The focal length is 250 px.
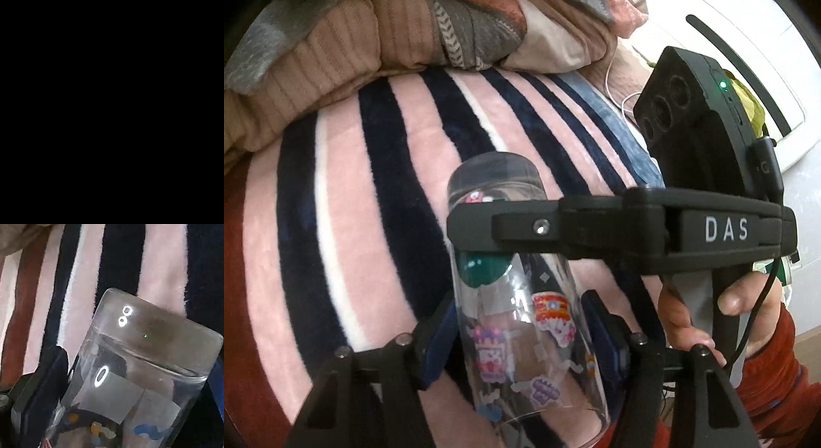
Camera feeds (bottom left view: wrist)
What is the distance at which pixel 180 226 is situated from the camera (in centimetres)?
12.6

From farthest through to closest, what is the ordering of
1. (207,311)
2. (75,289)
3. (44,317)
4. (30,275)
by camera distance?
(30,275) > (44,317) > (75,289) > (207,311)

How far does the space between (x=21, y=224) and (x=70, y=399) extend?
20.3cm

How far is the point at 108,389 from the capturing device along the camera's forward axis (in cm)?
9.4

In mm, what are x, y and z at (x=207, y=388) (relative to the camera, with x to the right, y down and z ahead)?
(41, 25, 107)

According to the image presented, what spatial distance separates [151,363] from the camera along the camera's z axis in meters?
0.090

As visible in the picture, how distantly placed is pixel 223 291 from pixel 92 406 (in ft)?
0.243

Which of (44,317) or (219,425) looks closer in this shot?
(219,425)

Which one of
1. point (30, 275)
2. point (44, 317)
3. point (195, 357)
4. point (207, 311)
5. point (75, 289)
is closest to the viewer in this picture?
point (195, 357)

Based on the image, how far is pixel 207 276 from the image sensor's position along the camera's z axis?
11.1 cm

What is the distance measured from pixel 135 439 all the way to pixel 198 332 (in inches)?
1.89

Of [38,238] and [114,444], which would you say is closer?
[114,444]

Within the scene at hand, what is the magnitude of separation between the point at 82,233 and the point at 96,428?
0.161 metres

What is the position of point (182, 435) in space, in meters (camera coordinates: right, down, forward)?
(0.032, 0.049, 0.113)

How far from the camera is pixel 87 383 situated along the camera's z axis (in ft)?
0.321

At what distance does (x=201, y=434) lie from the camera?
10.6cm

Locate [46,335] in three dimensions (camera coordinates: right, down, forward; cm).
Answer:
(-5.8, 0.1, 22.0)

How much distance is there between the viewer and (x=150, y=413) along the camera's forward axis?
93mm

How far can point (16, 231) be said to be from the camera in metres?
0.236

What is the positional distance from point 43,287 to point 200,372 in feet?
0.629

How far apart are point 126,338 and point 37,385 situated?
38 mm

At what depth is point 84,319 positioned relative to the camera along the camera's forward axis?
0.179 metres

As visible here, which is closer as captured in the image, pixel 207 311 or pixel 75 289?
pixel 207 311
